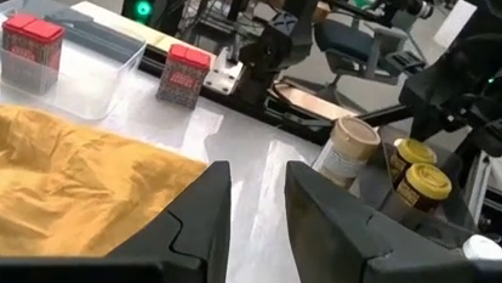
Moving the lid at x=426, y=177 away from the photo's centre by pushing: which side is the pusher on, right or left?
=> Left
If the robot kept only the left half of the image, would the tan-lidded jar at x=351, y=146 still be visible?
=> No
To slide the tan-lidded jar toward the centre of the photo, which side of it should I push, right or left?
=> Right
